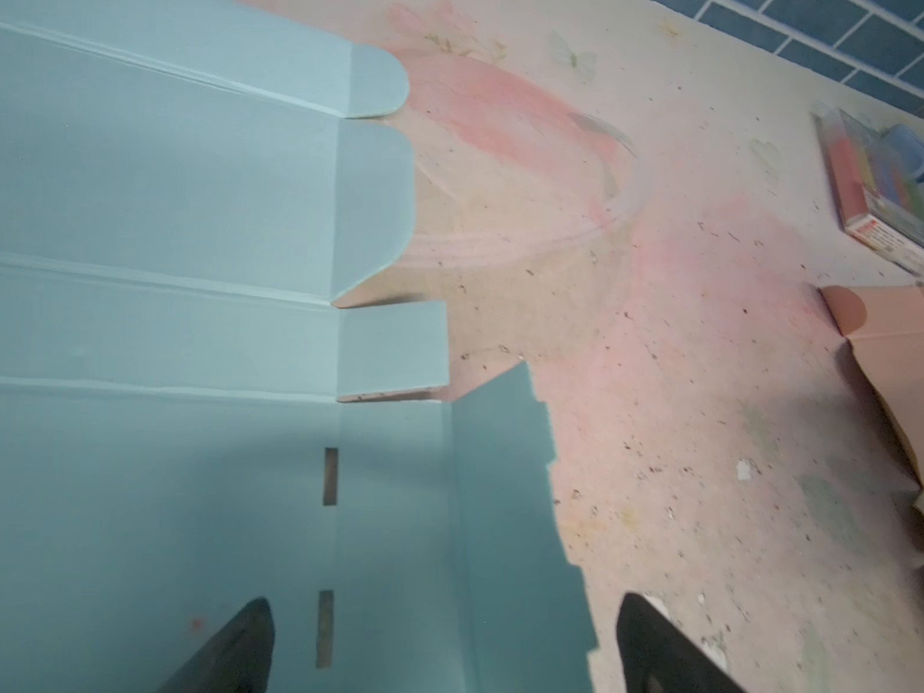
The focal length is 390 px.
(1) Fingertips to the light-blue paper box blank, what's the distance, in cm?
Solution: 18.5 cm
